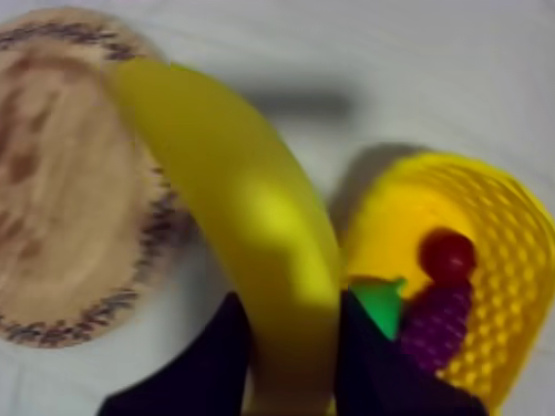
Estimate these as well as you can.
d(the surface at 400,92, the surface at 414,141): 4.5 centimeters
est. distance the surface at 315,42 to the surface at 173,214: 18.8 centimeters
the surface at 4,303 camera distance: 33.3 centimeters
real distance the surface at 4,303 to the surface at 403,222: 37.1 centimeters
